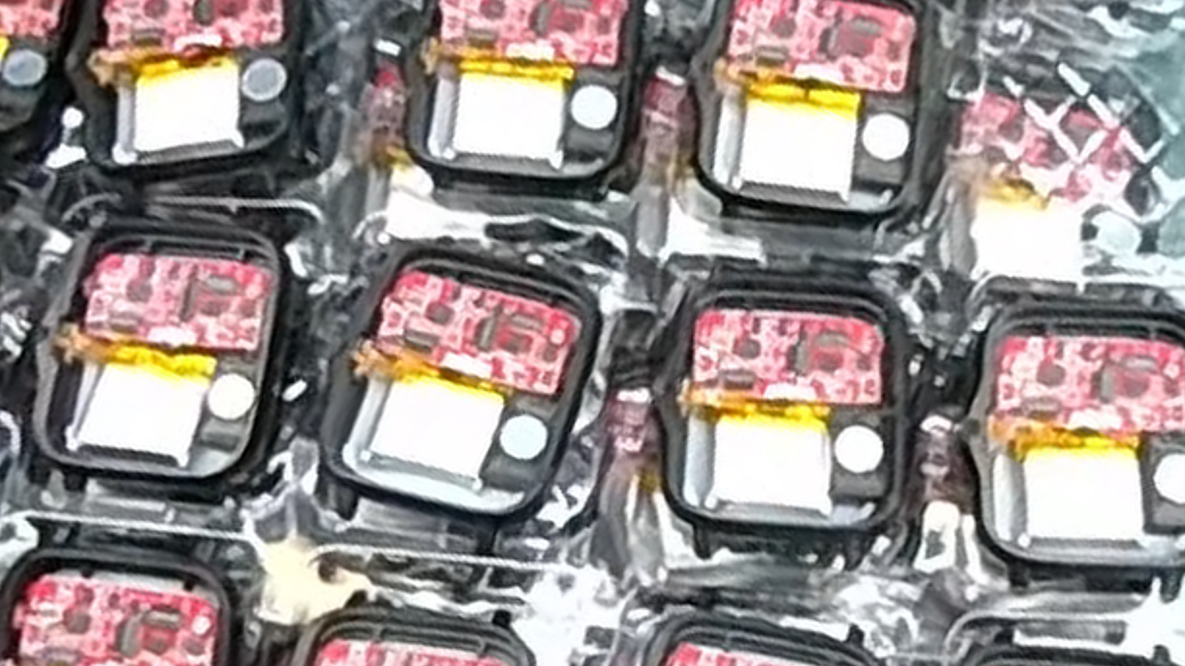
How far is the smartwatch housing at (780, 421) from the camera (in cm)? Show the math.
Edge pixels: (786, 282), (786, 553)
Physical span ≈ 4.3 cm
Apparent span = 553 − 282 = 271 px
Focal length ≈ 1510 px
Depth = focal length × physical span / apparent span = 1510 × 4.3 / 271 = 24.0 cm
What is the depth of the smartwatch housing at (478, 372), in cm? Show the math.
Edge pixels: (495, 260), (424, 509)
Physical span ≈ 4.1 cm
Apparent span = √((495 − 424)² + (509 − 260)²) = 259 px
Depth = focal length × physical span / apparent span = 1510 × 4.1 / 259 = 23.9 cm
